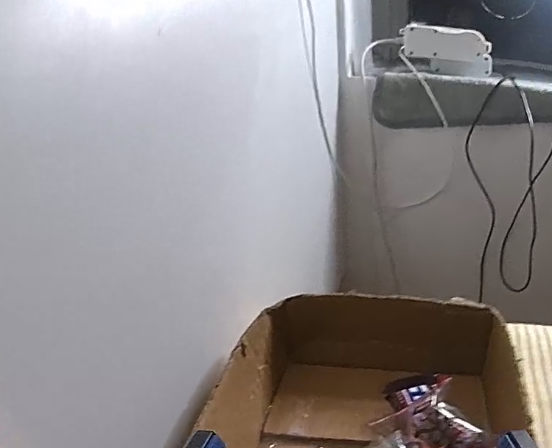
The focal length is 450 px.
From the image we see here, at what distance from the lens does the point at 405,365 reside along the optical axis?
0.318 metres

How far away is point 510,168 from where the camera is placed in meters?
0.594

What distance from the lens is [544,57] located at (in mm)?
1326

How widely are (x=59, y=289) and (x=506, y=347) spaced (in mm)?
249

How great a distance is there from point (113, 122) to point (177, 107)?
0.060 metres

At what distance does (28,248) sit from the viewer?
0.152 m

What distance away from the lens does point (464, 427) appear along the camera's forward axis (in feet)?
0.649

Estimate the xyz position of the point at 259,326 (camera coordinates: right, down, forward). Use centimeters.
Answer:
(-1.2, 6.9, 30.5)

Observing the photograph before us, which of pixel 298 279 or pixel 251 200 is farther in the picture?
pixel 298 279

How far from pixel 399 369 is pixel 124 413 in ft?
0.686

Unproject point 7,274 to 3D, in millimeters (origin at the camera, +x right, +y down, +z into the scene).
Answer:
(-97, 13, 141)

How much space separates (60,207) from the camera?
0.554 ft

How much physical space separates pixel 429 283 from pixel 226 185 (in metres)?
0.492

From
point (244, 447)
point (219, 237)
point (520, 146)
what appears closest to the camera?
point (244, 447)

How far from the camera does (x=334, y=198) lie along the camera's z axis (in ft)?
2.119

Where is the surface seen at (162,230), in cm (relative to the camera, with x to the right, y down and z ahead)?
(-6.2, 0.2, 24.4)

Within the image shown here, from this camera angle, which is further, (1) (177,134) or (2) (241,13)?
(2) (241,13)

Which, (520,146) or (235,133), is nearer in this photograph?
(235,133)

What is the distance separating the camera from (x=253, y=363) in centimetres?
29.2

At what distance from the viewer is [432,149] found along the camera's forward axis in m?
0.629

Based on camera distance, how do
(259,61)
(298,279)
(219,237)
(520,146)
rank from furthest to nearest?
(520,146) > (298,279) > (259,61) > (219,237)

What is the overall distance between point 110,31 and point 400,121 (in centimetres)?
51.1

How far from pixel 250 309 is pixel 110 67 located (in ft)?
0.763
